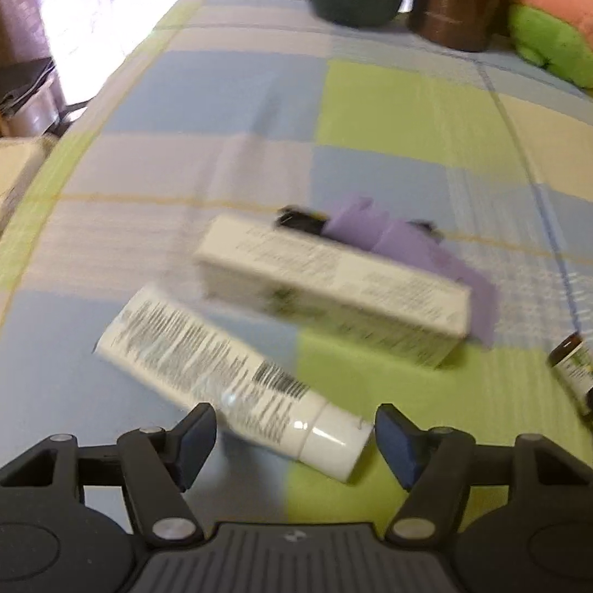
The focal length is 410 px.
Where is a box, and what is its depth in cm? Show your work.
Position in the image: (298, 277)
Edges: (200, 245), (468, 332)
Size in the image = sqrt((468 - 200)**2 + (332 - 245)**2) = 282 px
Physical size ~ 12.7 cm
Depth = focal length * physical size / size in the image = 410 * 12.7 / 282 = 18.5 cm
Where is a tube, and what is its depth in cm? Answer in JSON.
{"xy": [157, 341], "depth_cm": 18.8}
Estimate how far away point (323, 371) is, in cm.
19.9
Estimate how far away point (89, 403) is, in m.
0.183
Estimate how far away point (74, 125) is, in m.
0.289
